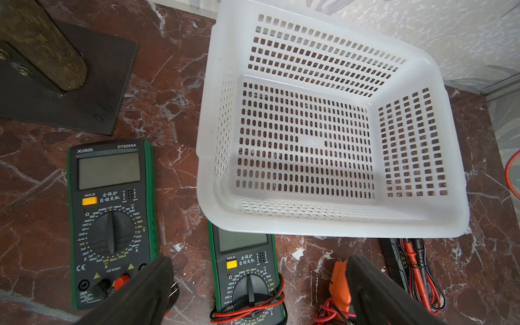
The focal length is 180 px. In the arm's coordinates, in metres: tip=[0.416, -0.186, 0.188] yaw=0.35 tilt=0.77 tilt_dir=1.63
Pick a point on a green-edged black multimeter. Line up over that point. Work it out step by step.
Green-edged black multimeter: pixel (111, 171)
Spot straight below the gripper: (228, 234)
Error right in the picture: about -0.141 m
Error up in the picture: about 0.072 m
Picture right, in the arm's axes = (cos(yaw), sin(yaw)) = (cos(0.35), sin(0.35)) = (0.939, 0.343)
Picture up, in the arm's axes = (-sin(yaw), cos(yaw)) = (-0.343, 0.939)
Move = error right * picture right + error up * picture up = -0.141 * (0.939, 0.343) + 0.072 * (-0.343, 0.939) = (-0.157, 0.019) m
Target = tip + move = (0.416, -0.186) + (-0.157, 0.019) = (0.259, -0.167) m
Length of the move = sqrt((-0.157)^2 + 0.019^2) = 0.158 m
Lined up already (within 0.02 m)? 0.158 >= 0.02, so no
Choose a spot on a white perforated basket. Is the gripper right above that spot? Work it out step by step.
White perforated basket: pixel (329, 153)
Spot straight below the gripper: (228, 234)
Error right in the picture: about 0.174 m
Error up in the picture: about 0.118 m
Picture right, in the arm's axes = (cos(yaw), sin(yaw)) = (cos(0.35), sin(0.35)) = (0.939, 0.343)
Picture up, in the arm's axes = (-sin(yaw), cos(yaw)) = (-0.343, 0.939)
Move = error right * picture right + error up * picture up = 0.174 * (0.939, 0.343) + 0.118 * (-0.343, 0.939) = (0.123, 0.170) m
Target = tip + move = (0.416, -0.186) + (0.123, 0.170) = (0.539, -0.016) m
Length of the move = sqrt(0.123^2 + 0.170^2) = 0.210 m
Lined up (within 0.02 m)? 0.210 >= 0.02, so no
